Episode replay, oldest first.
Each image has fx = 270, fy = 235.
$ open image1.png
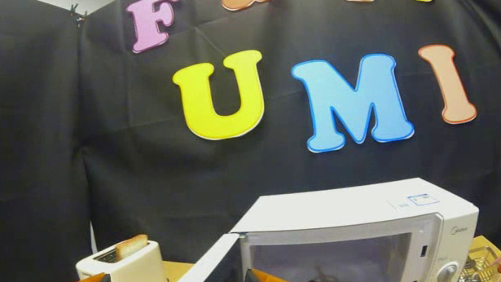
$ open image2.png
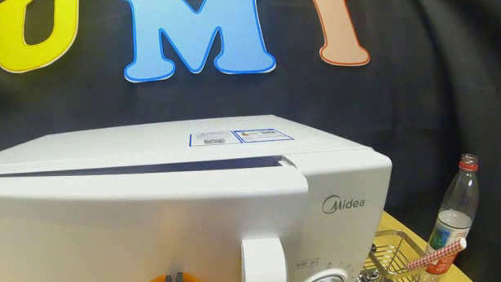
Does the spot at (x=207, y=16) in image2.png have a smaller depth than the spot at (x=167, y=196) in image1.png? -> Yep.
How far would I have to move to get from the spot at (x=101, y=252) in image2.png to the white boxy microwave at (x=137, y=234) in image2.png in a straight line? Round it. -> 3 cm.
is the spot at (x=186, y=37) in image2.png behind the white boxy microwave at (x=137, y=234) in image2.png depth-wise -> Yep.
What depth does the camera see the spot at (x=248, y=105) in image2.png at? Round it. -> 58 cm.
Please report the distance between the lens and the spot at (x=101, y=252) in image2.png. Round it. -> 12 cm.
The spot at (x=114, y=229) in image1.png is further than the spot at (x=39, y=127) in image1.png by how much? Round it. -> 14 cm.
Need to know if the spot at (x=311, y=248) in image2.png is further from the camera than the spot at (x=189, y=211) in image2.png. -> Yep.
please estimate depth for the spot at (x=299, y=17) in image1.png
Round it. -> 80 cm.
